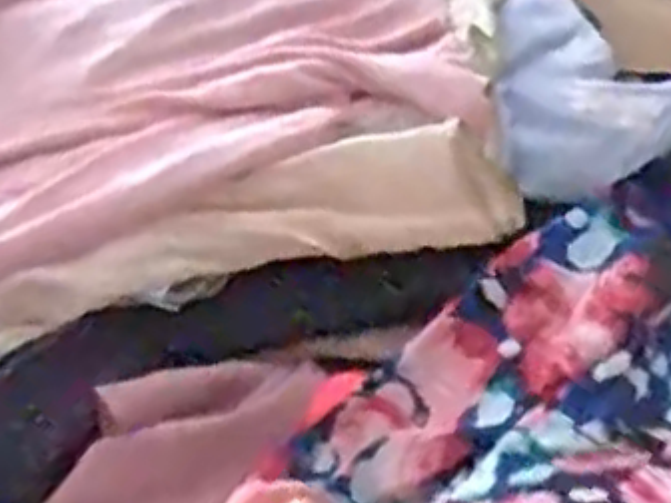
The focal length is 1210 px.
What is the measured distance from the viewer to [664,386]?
2.267ft

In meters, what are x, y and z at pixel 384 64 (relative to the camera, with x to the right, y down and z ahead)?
(0.034, -0.128, 0.822)

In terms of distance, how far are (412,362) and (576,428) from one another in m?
0.11

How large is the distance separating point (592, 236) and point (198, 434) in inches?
10.40

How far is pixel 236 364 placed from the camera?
744mm

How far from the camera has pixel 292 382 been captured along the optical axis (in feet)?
2.43

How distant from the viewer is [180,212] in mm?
755

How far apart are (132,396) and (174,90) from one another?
0.728 ft

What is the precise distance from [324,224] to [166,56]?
219 millimetres

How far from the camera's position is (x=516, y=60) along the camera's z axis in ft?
2.66

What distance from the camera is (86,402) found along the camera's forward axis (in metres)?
0.73

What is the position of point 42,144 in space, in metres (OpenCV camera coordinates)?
(-0.190, -0.072, 0.824)

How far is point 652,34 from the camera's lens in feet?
3.02

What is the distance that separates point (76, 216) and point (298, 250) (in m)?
0.14

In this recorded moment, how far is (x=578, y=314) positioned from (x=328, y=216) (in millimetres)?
164

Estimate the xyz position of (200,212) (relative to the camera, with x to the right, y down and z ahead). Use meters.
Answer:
(-0.081, -0.025, 0.754)

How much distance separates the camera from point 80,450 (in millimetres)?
724

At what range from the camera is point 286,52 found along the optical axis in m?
0.84
